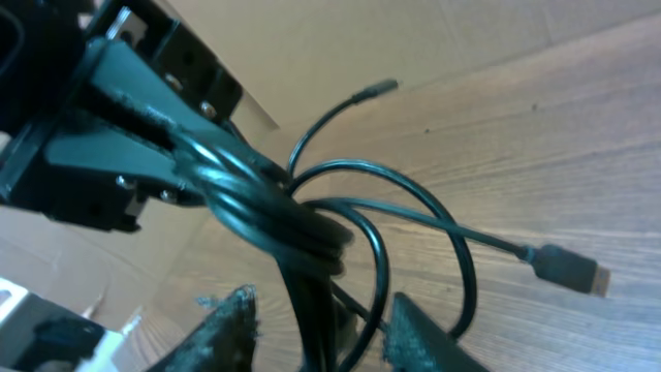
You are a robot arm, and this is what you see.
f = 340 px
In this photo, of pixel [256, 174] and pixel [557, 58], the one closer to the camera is pixel [256, 174].
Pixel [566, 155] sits 16.6in from the camera.
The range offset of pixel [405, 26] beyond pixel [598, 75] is 7.8in.
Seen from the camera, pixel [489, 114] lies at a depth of 22.0in.
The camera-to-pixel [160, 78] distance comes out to 4.6in.
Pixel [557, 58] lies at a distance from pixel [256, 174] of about 25.3in.
